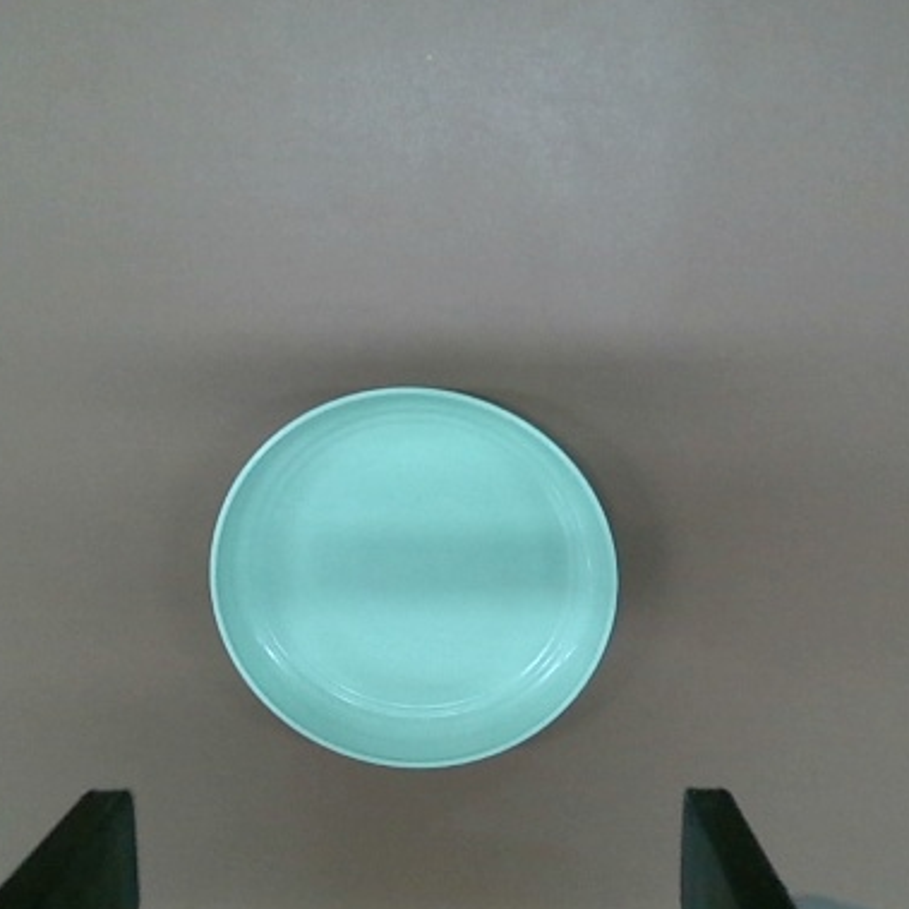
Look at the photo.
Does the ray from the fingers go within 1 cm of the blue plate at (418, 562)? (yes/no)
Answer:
no
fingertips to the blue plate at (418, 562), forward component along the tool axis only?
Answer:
309 mm
